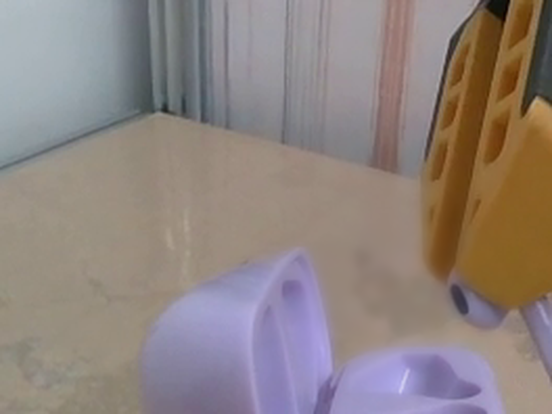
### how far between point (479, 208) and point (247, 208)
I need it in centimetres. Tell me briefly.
Around 53.6 cm.

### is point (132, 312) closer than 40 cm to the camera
no

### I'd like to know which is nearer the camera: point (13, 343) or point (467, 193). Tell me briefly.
Point (467, 193) sits closer.

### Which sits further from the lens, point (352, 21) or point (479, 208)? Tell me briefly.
Farther: point (352, 21)

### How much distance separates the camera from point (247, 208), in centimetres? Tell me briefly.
It's about 68.3 cm away.

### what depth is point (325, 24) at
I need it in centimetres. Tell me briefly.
82.3 cm from the camera.

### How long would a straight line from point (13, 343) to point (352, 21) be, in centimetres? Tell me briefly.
Around 45.7 cm, point to point.

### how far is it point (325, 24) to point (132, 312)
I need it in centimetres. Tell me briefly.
40.2 cm

